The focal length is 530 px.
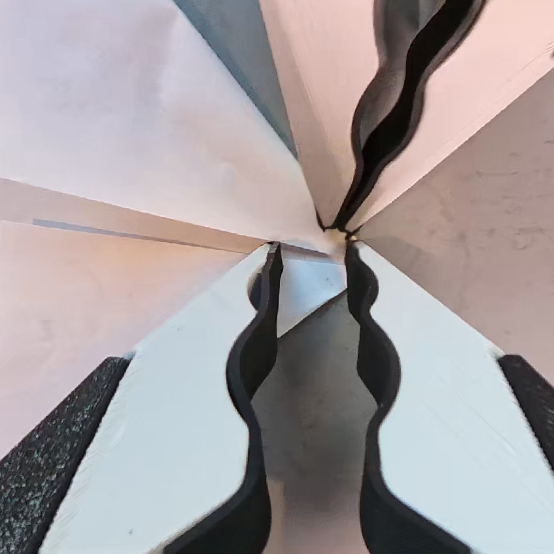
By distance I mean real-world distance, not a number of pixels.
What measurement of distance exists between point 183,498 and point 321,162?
0.084m

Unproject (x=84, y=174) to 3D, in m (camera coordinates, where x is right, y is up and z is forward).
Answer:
(-0.056, 0.029, 0.164)

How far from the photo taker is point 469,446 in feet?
0.245

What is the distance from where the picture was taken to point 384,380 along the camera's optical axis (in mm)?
99

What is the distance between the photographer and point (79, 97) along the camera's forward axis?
0.164 meters

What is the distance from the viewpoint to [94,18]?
0.162 meters

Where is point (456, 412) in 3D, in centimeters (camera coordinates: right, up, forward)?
(2.9, -2.2, 8.1)

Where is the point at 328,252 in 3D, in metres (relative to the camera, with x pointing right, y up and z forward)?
(0.016, 0.006, 0.154)

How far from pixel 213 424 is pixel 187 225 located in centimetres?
8.9

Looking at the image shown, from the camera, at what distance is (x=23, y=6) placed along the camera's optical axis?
0.545ft

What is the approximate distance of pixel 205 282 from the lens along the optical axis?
0.160 meters

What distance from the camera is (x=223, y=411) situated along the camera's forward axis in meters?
0.084

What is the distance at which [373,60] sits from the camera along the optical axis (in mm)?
106

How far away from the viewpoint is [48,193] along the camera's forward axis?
16.7 cm
